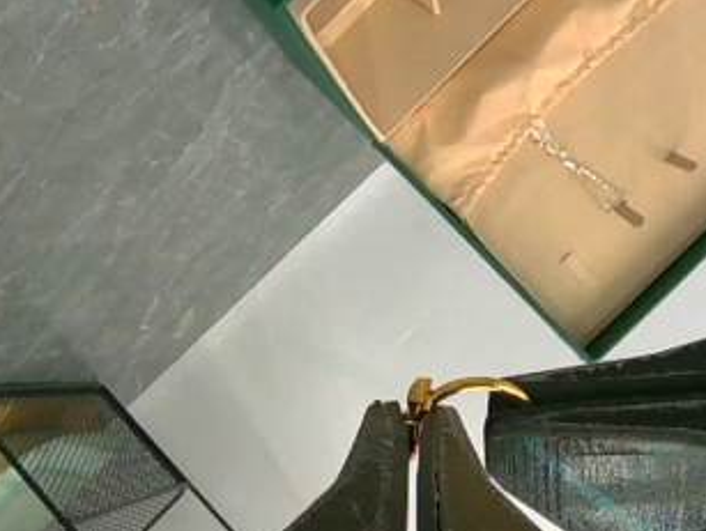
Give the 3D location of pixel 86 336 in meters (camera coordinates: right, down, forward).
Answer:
(-0.160, 0.043, 0.555)

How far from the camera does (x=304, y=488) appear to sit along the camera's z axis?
2.361ft

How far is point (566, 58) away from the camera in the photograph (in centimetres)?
47.7

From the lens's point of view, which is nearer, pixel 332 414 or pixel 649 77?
pixel 649 77

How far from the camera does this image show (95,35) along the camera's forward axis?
0.350 m

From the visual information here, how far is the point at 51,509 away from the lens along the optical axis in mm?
460

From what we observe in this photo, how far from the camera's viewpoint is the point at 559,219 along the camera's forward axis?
1.622ft

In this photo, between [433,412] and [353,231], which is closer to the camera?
[433,412]

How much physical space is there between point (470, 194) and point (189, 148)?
15.1 centimetres

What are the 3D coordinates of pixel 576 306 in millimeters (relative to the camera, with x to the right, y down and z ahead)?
(125, 23, 497)

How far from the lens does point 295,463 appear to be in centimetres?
72.3

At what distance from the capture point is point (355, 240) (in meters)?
0.734

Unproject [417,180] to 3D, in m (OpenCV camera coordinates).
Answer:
(0.036, -0.047, 0.497)

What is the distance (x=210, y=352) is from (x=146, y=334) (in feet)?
0.399

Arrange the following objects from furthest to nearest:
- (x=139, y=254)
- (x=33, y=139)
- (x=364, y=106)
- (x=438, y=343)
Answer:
1. (x=438, y=343)
2. (x=139, y=254)
3. (x=364, y=106)
4. (x=33, y=139)

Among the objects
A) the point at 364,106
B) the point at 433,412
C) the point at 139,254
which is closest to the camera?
the point at 433,412

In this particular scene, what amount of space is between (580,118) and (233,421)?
0.389m

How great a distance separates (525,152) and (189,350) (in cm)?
35.9

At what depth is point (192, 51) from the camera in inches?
15.96

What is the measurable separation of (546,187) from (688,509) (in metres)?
0.367

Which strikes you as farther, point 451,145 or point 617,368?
point 451,145

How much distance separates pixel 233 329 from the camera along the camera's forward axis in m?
0.740

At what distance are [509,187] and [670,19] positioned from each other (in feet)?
0.419
